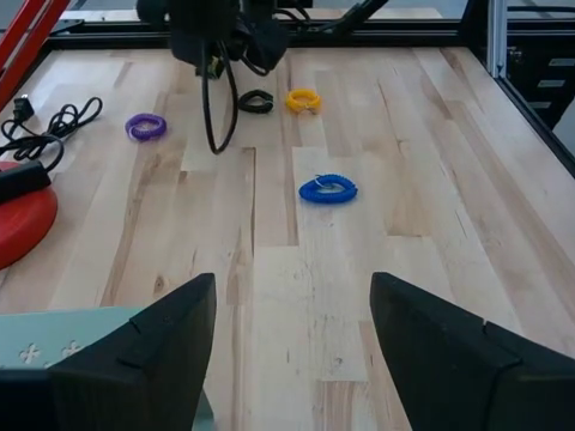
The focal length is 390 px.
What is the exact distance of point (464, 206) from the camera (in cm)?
42.3

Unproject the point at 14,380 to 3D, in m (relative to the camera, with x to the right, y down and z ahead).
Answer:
(-0.024, 0.015, 0.032)

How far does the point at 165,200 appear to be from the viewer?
41.0cm

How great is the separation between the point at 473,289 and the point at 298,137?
10.44 inches

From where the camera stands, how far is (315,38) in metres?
0.674

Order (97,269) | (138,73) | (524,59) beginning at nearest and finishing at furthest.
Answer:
(97,269) < (138,73) < (524,59)

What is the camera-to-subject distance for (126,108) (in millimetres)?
528

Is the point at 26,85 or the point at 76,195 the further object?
the point at 26,85

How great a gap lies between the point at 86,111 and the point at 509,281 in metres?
0.541

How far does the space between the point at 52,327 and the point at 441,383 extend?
0.147m

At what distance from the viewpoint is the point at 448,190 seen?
0.438 metres

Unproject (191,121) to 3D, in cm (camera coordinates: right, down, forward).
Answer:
(-13.0, -12.6, 51.3)

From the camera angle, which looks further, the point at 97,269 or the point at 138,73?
the point at 138,73

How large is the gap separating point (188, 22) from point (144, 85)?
23.5cm

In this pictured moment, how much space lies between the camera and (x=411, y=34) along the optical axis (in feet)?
2.243

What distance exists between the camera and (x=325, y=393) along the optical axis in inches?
11.13

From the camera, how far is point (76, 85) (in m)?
0.567

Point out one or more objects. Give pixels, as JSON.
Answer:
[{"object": "purple ring", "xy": [146, 126]}]
